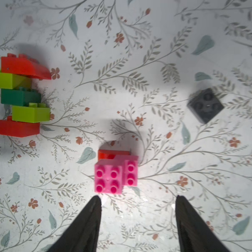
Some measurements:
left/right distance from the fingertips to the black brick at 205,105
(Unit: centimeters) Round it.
Right 8 cm.

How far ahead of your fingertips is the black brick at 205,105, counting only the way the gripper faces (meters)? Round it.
0.11 m.

